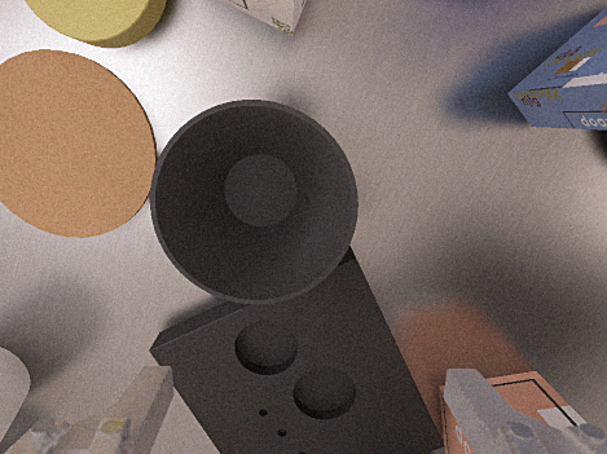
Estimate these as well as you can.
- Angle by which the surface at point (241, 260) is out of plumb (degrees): 28 degrees
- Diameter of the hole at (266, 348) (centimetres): 4 cm
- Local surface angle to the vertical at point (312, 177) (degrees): 31 degrees
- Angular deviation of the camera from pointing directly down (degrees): 15 degrees
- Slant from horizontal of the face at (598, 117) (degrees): 90 degrees
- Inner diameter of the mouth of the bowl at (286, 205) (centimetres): 8 cm
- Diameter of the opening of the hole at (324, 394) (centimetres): 4 cm
